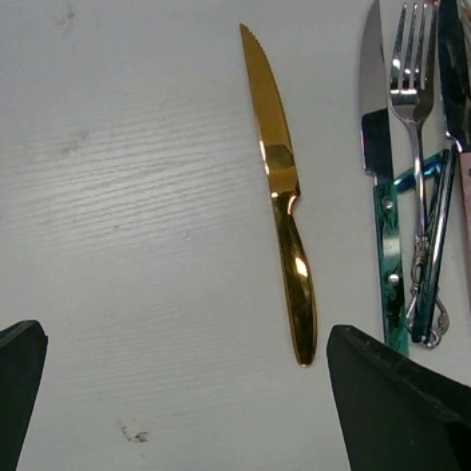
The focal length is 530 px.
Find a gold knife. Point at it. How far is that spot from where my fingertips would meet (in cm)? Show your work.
Where the fingertips would meet: at (185, 334), depth ≈ 14.9 cm
Gold knife: at (283, 212), depth ≈ 32.0 cm
Ahead = object depth − fingertip depth = 32.0 − 14.9 = 17.1 cm
Right of the fingertips ≈ 5.3 cm
Down from the fingertips ≈ -5.5 cm
Straight-line distance = √(ahead² + right² + down²) = √(17.1² + 5.3² + (-5.5)²) = 18.7 cm
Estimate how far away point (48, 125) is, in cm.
33.5
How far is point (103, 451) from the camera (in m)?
0.32
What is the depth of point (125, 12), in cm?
33.8
